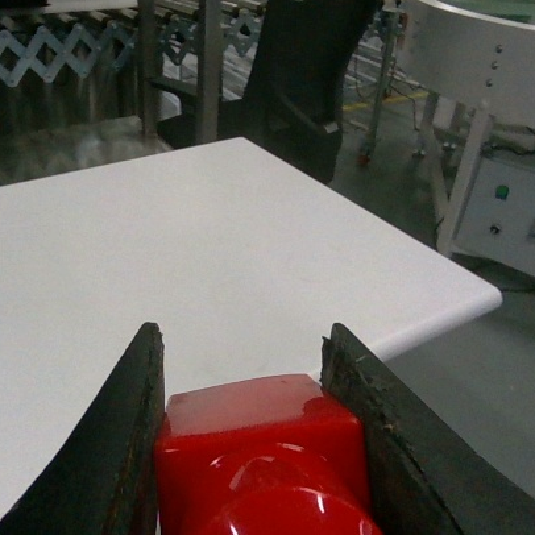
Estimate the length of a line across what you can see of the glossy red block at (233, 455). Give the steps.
Real span: about 3.2 cm
Endpoints: (156, 455), (364, 455)
Span in the image = 364 - 156 = 208 px
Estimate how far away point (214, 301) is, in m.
0.55
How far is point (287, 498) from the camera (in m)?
0.07
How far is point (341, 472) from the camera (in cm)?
8.0
